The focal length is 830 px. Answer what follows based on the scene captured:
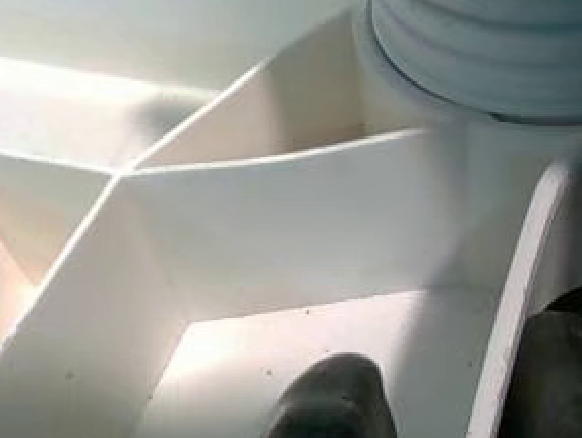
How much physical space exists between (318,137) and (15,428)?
62 mm

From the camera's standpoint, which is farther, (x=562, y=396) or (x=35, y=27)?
(x=35, y=27)

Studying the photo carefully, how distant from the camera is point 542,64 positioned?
0.300ft

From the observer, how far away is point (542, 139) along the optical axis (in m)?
0.096

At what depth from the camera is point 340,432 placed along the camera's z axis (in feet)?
0.243

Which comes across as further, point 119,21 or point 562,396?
point 119,21

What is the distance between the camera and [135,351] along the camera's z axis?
0.429 ft

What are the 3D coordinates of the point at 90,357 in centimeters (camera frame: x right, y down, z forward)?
(-2.9, 2.0, 12.2)

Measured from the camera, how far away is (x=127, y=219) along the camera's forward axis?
0.126 metres

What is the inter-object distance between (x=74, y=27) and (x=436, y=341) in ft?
0.313

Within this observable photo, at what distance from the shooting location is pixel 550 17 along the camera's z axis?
8.7 centimetres

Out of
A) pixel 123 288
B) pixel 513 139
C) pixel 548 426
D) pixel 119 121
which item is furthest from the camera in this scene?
pixel 119 121

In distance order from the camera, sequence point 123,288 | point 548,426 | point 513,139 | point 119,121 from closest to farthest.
point 548,426, point 513,139, point 123,288, point 119,121

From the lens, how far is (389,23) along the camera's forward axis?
4.09 inches

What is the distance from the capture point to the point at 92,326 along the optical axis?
0.123 metres

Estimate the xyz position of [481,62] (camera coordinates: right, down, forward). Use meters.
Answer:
(0.021, -0.018, 0.095)

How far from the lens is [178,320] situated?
14.0 cm

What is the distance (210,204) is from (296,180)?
1.6 cm

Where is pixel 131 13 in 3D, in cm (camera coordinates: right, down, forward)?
(-2.8, -3.6, 15.6)

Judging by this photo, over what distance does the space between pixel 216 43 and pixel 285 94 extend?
26 millimetres

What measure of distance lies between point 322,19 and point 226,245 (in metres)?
0.039

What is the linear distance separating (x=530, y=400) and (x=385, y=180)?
0.120 feet

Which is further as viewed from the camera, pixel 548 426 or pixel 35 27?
pixel 35 27
